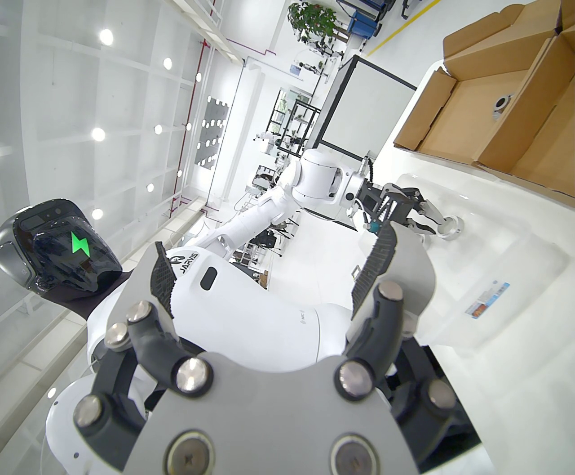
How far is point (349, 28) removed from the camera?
378.7 centimetres

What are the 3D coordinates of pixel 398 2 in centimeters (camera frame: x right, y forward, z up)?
(208.6, 321.0, 381.3)

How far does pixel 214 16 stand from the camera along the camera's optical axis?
5.00m

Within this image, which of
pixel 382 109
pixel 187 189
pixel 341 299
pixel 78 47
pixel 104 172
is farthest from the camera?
pixel 187 189

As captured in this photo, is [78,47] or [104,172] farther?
[104,172]

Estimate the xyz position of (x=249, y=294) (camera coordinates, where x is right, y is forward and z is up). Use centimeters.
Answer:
(-5.7, 46.7, -13.7)

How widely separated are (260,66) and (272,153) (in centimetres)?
229.3

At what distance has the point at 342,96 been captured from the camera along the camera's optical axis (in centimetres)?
92.3

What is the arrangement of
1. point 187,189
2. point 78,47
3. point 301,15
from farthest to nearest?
point 187,189 > point 301,15 > point 78,47

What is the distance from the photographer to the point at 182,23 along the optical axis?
4.31m

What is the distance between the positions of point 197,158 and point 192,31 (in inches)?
118.25

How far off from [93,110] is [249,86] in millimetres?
3854

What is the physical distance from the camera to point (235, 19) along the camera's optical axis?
17.178ft

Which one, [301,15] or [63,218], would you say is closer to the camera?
[63,218]

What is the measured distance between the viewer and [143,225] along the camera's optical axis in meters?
5.77

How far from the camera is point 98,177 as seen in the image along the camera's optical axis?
394.3 centimetres

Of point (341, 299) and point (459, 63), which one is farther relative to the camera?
point (341, 299)

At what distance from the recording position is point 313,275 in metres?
3.28

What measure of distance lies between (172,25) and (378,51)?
13.266 feet

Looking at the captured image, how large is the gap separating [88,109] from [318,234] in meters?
4.16

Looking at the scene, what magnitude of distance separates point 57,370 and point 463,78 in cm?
584.5

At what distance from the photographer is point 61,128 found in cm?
298.9

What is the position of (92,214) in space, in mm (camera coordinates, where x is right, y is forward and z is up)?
(-3518, 4121, 319)
